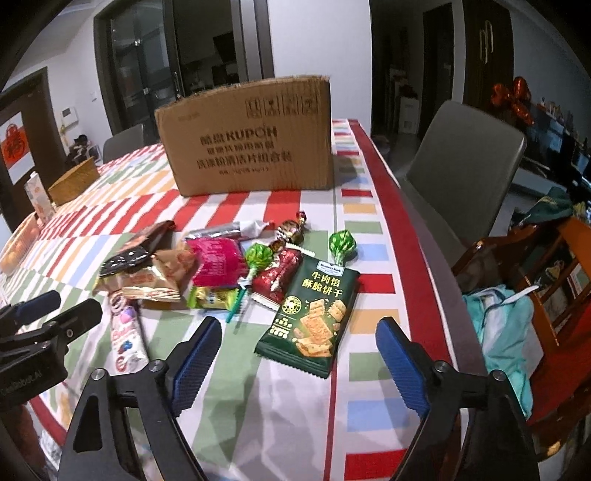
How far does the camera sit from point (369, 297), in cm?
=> 17.8 cm.
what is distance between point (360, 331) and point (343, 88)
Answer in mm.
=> 1432 mm.
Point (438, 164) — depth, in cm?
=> 58.7 cm.
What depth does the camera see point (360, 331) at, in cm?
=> 15.8 cm.
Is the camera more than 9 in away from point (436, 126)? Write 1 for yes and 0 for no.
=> 1
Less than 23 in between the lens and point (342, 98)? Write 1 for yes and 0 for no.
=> 0
